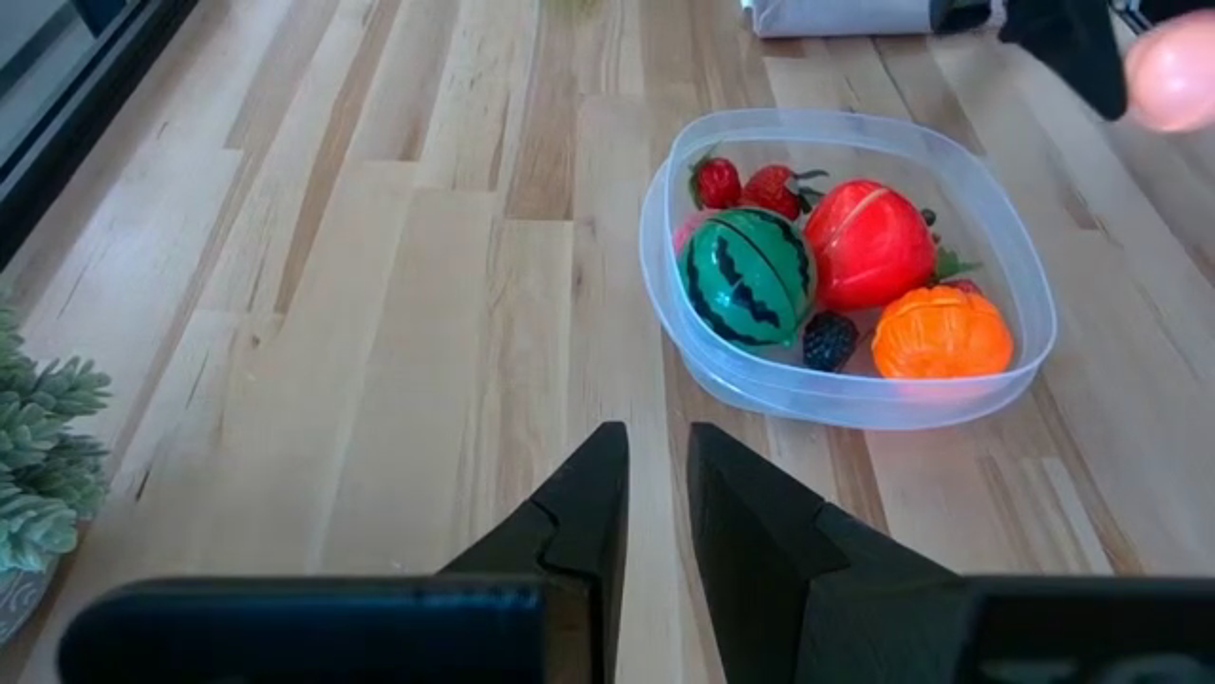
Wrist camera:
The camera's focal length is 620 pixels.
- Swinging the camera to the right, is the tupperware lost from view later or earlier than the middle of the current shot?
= later
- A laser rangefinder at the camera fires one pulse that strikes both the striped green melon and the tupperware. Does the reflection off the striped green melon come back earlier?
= yes
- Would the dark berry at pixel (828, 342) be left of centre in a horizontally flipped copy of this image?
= yes
